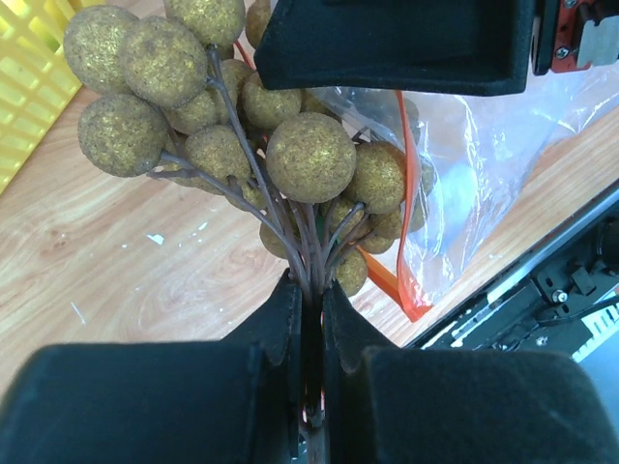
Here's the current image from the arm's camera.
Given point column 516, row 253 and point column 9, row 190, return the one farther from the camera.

point column 516, row 253

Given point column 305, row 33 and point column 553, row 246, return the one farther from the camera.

point column 553, row 246

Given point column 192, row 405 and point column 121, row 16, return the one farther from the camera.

point column 121, row 16

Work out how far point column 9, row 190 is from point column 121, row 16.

30.2 centimeters

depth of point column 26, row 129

27.7 centimeters

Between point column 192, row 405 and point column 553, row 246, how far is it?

45.2 centimeters

